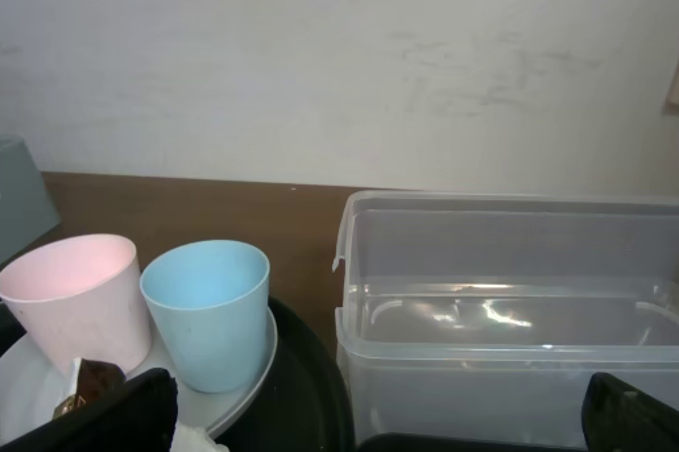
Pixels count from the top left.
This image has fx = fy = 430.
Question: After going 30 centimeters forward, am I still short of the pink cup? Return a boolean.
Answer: false

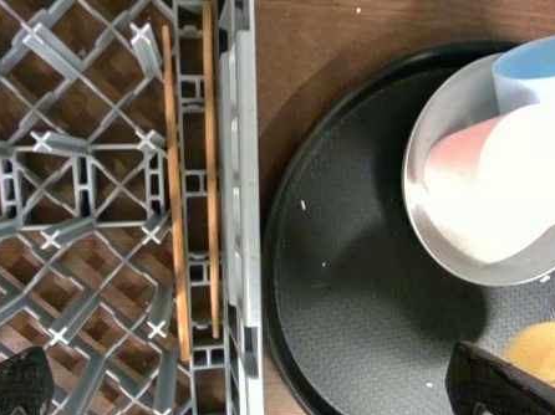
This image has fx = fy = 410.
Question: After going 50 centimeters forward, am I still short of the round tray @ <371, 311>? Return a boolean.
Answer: false

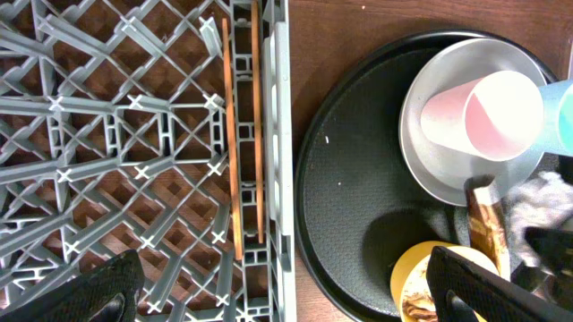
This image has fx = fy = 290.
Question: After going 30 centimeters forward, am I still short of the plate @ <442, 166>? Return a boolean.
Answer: false

